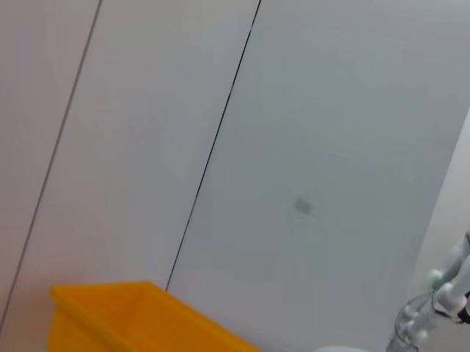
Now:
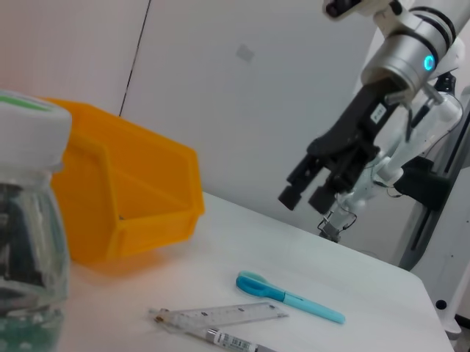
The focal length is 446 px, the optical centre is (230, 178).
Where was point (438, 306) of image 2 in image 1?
out of view
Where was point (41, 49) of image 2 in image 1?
[106, 217]
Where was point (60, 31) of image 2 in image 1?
[126, 198]
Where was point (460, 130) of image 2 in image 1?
out of view
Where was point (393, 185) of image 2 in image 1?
[457, 312]
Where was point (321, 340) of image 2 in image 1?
out of view
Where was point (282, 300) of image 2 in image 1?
out of view
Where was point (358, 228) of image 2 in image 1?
out of view
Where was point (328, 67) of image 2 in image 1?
[391, 223]
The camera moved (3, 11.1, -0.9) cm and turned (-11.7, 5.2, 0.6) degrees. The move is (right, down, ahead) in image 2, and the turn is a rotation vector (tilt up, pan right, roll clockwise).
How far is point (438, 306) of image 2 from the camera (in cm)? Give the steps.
Same point in image 1: out of view, so can't triangulate
Estimated depth ~ 190.2 cm
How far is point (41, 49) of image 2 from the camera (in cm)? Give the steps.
Same point in image 1: (106, 217)
Lens distortion: small
With the camera's turn undone = (106, 217) rotated by (11.7, -5.2, -0.6) degrees = (61, 127)
Shift in y = 127 - 49 = 78 px
Pixels from centre = 127 - 178 = -51 px
Depth = (focal length * move down - pixels from centre * move ahead) / shift = (446 * 11.1 - (-51) * (-0.9)) / 78 = (4950.6 - 45.9) / 78 = 4904.7 / 78 = 62.9 cm
